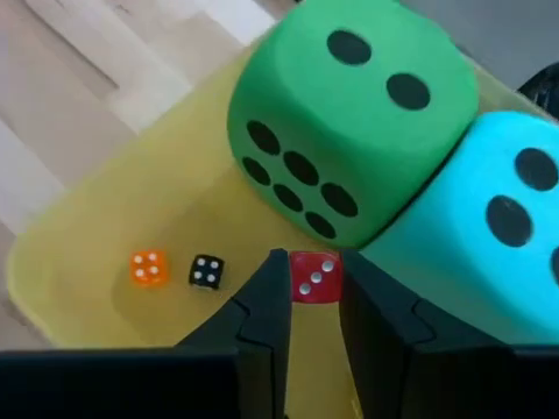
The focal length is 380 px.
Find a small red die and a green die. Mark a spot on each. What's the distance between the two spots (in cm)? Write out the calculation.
Small red die: at (315, 265), depth: about 10.2 cm
Green die: at (355, 99), depth: about 13.0 cm
Difference across the image: about 5.5 cm
Depth difference = 13.0 - 10.2 = 2.8 cm
Total distance = sqrt(difference across the image^2 + depth difference^2) = sqrt(5.5^2 + 2.8^2) = 6.2 cm
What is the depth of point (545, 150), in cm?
13.5
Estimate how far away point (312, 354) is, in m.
0.176
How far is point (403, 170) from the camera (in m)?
0.127
